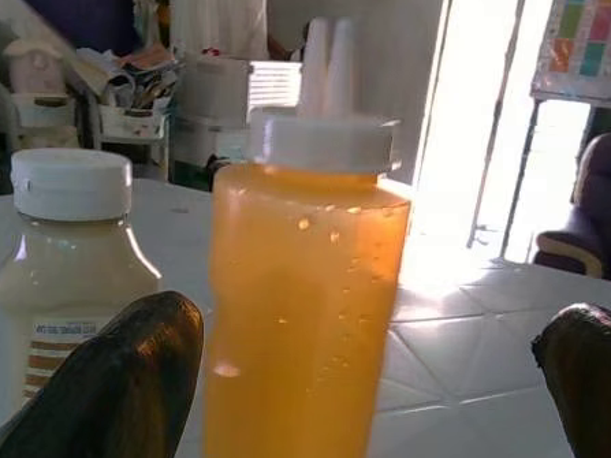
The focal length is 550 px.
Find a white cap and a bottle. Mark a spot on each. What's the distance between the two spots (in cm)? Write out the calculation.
White cap: at (59, 183), depth: about 18.1 cm
Bottle: at (308, 219), depth: about 13.6 cm
Offset across the image: about 8.6 cm
Depth offset = 18.1 - 13.6 = 4.5 cm
Distance = sqrt(offset across the image^2 + depth offset^2) = sqrt(8.6^2 + 4.5^2) = 9.7 cm
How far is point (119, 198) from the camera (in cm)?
19.1
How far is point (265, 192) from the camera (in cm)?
13.8
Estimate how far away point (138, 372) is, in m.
0.071
